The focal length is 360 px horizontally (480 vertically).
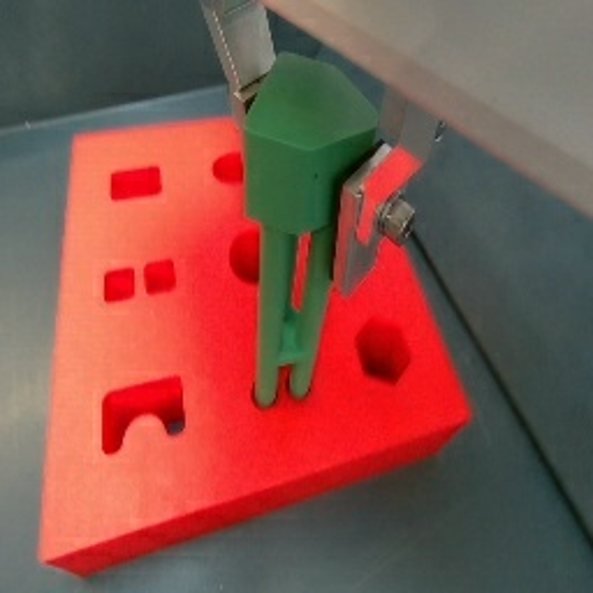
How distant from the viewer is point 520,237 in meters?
0.28

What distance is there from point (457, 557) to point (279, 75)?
232 millimetres

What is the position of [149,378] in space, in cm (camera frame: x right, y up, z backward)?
(-7.9, -3.5, -20.2)

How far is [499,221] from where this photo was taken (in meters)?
0.29

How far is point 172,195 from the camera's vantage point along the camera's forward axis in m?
0.26

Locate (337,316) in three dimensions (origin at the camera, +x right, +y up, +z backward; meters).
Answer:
(0.030, -0.010, -0.233)

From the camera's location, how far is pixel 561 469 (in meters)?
0.24

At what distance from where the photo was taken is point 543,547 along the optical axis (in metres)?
0.23

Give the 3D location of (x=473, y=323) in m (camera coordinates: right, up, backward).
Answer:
(0.150, -0.016, -0.293)

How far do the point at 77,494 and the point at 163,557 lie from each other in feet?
0.20

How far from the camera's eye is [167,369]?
20.5 cm

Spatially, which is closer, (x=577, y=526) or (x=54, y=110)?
(x=577, y=526)

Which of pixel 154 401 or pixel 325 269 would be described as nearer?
pixel 325 269

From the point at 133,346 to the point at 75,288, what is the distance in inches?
1.99

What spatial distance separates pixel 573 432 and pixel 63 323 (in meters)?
0.33

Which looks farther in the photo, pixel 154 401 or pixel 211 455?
pixel 154 401

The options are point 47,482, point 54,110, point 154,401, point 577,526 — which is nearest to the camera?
point 47,482

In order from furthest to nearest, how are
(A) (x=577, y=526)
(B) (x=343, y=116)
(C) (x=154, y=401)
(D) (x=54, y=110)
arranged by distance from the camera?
1. (D) (x=54, y=110)
2. (A) (x=577, y=526)
3. (C) (x=154, y=401)
4. (B) (x=343, y=116)

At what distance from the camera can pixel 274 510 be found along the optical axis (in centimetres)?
22.5

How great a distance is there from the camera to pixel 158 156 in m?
0.28

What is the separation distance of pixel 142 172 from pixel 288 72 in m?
0.19

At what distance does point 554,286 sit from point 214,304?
0.795 feet

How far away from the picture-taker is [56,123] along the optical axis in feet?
1.18
